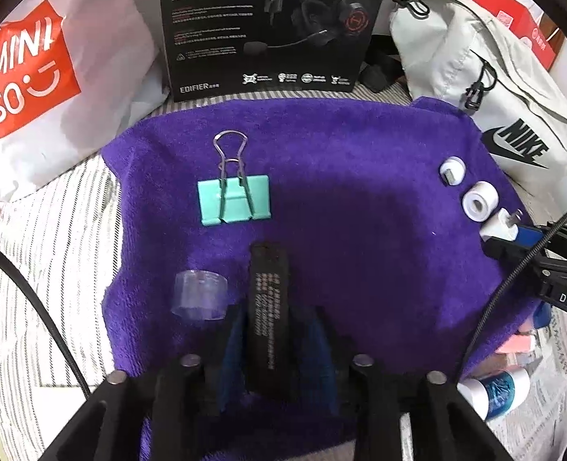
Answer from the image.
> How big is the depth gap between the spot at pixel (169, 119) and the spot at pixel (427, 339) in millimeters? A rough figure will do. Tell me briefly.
Looks like 24 millimeters.
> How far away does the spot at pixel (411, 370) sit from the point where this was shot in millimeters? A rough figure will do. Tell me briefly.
Maybe 115 millimeters.
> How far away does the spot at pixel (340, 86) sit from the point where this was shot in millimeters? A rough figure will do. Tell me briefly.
Maybe 258 millimeters.
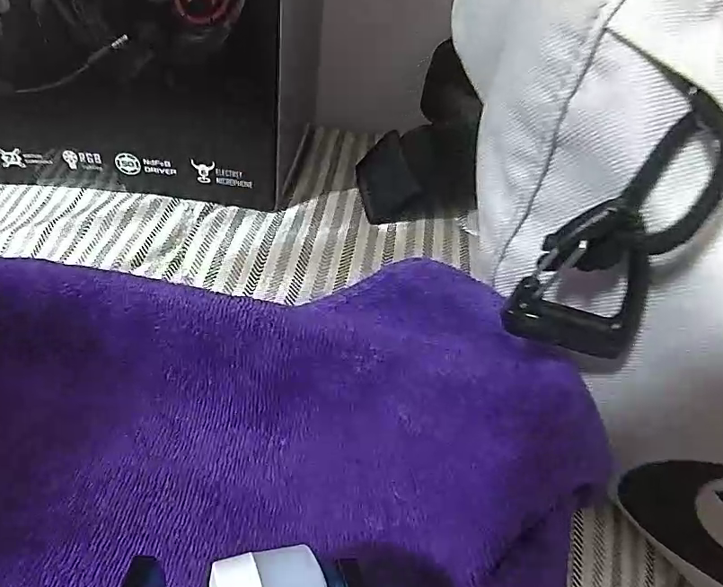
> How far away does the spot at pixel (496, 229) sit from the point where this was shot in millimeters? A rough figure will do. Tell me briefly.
Maybe 151 millimeters.
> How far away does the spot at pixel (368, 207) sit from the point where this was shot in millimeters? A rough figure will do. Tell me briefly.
Maybe 245 millimeters.
